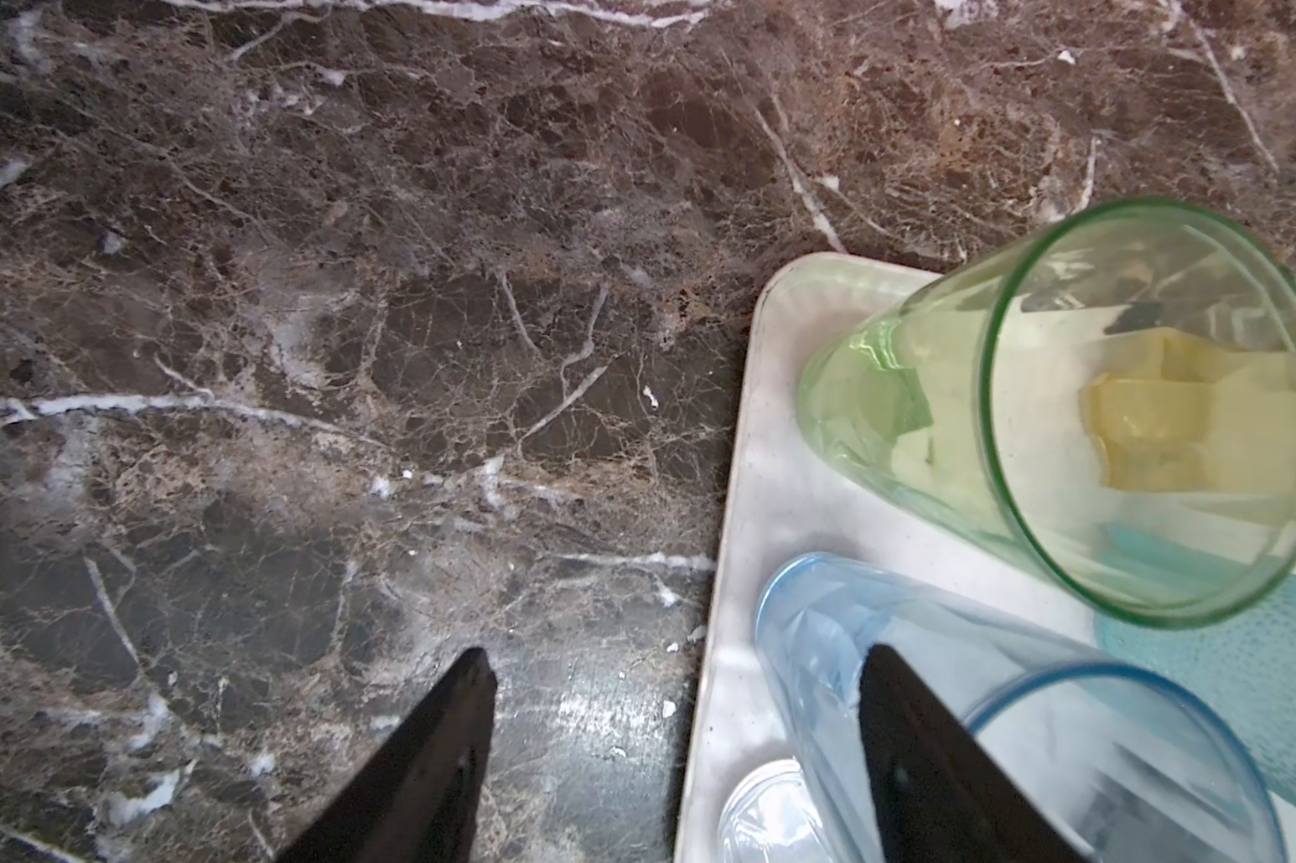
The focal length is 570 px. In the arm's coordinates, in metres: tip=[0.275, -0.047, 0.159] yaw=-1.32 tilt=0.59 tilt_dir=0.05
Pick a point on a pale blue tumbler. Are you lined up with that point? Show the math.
Pale blue tumbler: at (1121, 763)
Going straight down, the gripper lands at: (620, 524)
Gap right in the image ≈ 0.117 m
Gap up in the image ≈ -0.038 m
Image right, in the arm's axes = (cos(yaw), sin(yaw)) = (cos(-1.32), sin(-1.32)) = (0.248, -0.969)
Image up, in the arm's axes = (-sin(yaw), cos(yaw)) = (0.969, 0.248)
Move = gap right × image right + gap up × image up = 0.117 × (0.248, -0.969) + (-0.038) × (0.969, 0.248) = (-0.008, -0.123) m
Target = tip + move = (0.275, -0.047) + (-0.008, -0.123) = (0.267, -0.170) m
Length of the move = √((-0.008)² + (-0.123)²) = 0.123 m
Lined up (within 0.02 m)? 0.123 ≥ 0.02, so no
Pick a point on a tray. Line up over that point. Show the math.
Tray: at (797, 509)
Going straight down, the gripper lands at: (620, 524)
Gap right in the image ≈ 0.077 m
Gap up in the image ≈ 0.005 m
Image right, in the arm's axes = (cos(yaw), sin(yaw)) = (cos(-1.32), sin(-1.32)) = (0.248, -0.969)
Image up, in the arm's axes = (-sin(yaw), cos(yaw)) = (0.969, 0.248)
Move = gap right × image right + gap up × image up = 0.077 × (0.248, -0.969) + 0.005 × (0.969, 0.248) = (0.024, -0.073) m
Target = tip + move = (0.275, -0.047) + (0.024, -0.073) = (0.299, -0.120) m
Length of the move = √(0.024² + (-0.073)²) = 0.077 m
Lined up already (within 0.02 m)? 0.077 ≥ 0.02, so no
